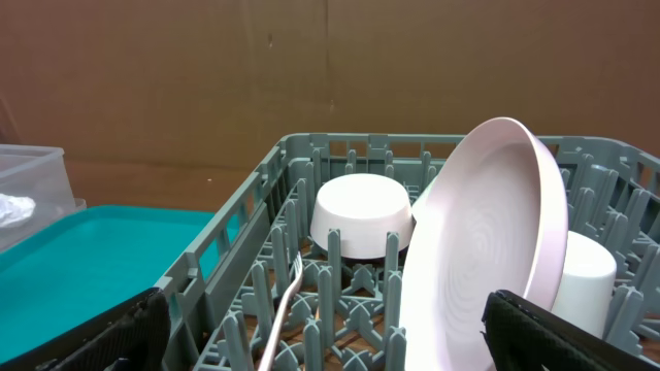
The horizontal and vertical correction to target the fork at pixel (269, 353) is 4 centimeters to the left and 15 centimeters down.
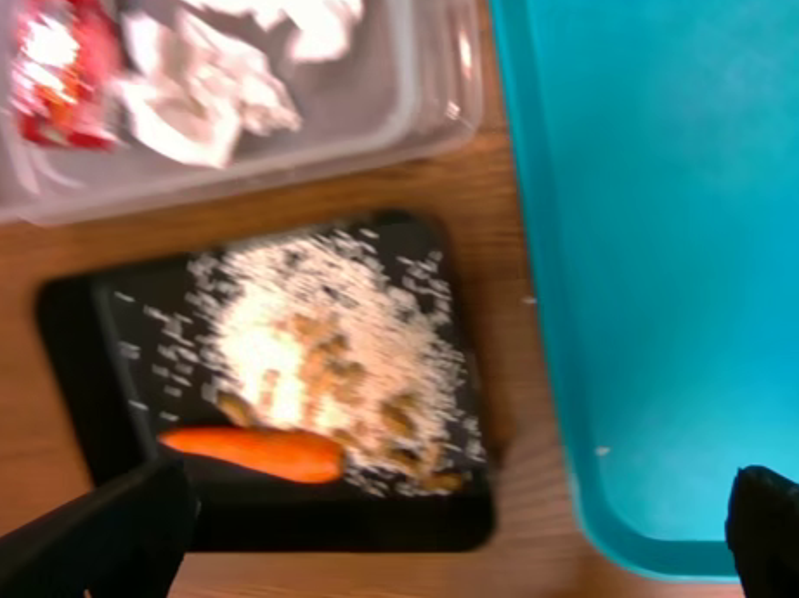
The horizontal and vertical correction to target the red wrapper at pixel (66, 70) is 22 centimeters to the left and 4 centimeters up.
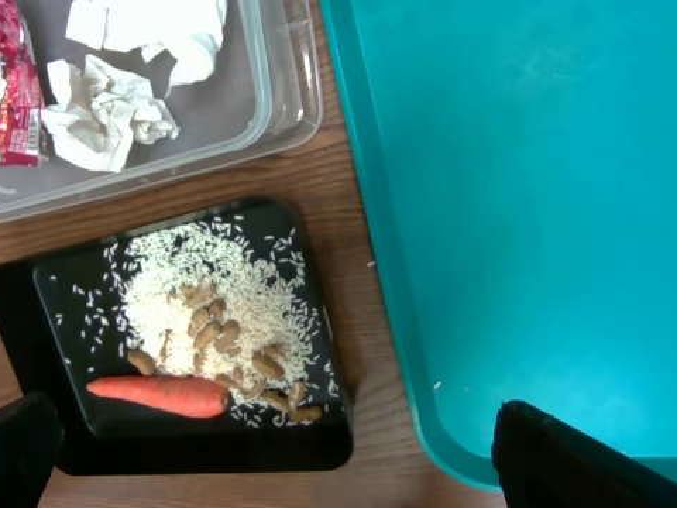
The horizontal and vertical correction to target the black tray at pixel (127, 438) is 13 centimeters to the left and 25 centimeters down.
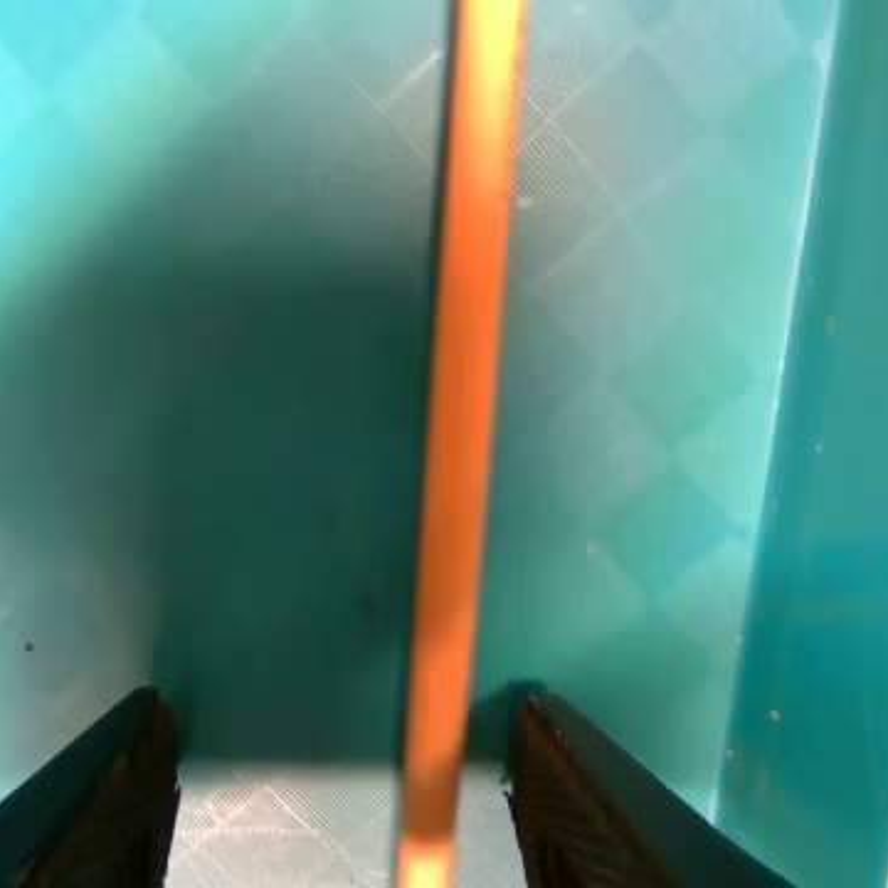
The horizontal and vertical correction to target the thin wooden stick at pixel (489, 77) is 2 centimeters to the right and 7 centimeters up.
